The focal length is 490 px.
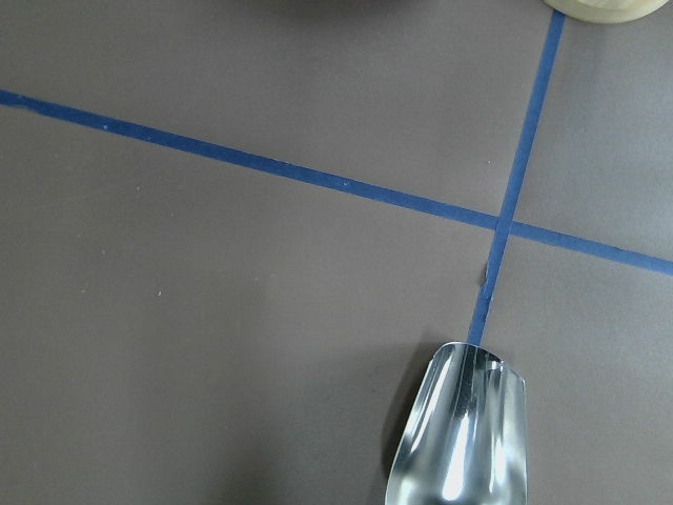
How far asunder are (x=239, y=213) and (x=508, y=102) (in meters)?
0.21

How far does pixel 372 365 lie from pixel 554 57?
0.26 metres

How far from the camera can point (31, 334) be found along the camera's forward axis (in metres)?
0.33

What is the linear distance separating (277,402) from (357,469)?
7.6cm

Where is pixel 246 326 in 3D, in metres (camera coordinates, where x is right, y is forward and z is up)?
(-0.065, 0.344, -0.054)

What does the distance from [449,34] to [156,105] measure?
212 millimetres

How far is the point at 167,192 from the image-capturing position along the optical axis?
1.105 ft

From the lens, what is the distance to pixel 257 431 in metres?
0.35

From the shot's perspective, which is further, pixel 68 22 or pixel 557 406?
pixel 557 406

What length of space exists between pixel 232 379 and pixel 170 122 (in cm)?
18.4

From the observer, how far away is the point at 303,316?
346 mm

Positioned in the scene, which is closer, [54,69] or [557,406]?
[54,69]

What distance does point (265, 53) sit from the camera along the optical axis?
338 millimetres

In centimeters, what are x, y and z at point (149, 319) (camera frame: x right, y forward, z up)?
(-13.1, 33.9, -4.8)

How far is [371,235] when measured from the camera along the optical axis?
34.7cm

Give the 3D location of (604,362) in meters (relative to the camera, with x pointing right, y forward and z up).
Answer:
(0.198, 0.361, -0.083)

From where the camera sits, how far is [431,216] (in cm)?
34.9

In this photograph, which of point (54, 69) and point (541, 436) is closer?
point (54, 69)

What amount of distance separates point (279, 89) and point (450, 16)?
0.435ft

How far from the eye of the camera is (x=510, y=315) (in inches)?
13.97

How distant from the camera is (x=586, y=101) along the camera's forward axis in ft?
1.16
